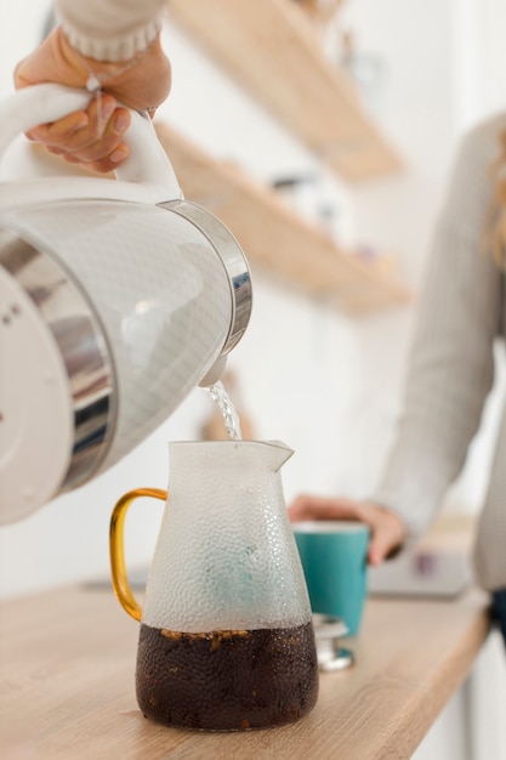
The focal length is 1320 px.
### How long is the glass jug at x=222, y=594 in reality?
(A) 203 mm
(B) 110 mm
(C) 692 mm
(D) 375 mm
A

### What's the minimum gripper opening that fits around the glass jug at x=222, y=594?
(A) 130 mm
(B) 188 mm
A

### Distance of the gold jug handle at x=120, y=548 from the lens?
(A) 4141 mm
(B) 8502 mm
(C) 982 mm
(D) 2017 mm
C

